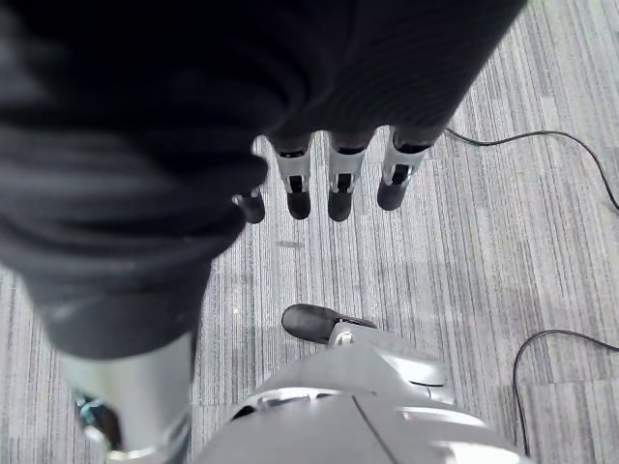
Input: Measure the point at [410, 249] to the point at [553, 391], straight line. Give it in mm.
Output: 385 millimetres.
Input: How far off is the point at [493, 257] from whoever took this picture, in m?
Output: 0.633 metres.
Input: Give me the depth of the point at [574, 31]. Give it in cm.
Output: 71.7 centimetres.
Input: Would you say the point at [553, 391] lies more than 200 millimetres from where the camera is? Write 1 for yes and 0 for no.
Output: 1
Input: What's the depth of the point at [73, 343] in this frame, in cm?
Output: 6.4 centimetres.
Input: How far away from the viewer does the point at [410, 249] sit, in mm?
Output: 637 millimetres.
